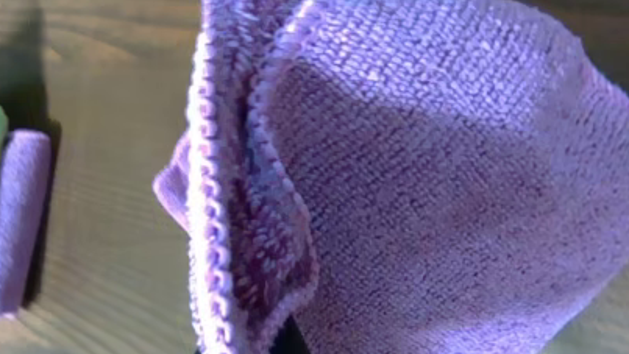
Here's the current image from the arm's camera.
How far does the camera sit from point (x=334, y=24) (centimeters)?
Looks like 10.1 centimeters.
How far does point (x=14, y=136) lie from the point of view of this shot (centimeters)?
I'd say 29.9 centimeters.
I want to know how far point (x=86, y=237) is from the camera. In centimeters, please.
About 28.9 centimeters from the camera.
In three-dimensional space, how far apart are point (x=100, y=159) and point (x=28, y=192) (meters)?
Estimated: 0.054 meters.
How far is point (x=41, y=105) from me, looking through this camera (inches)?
It's roughly 12.8 inches from the lens.
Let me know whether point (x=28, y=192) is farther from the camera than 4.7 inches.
yes
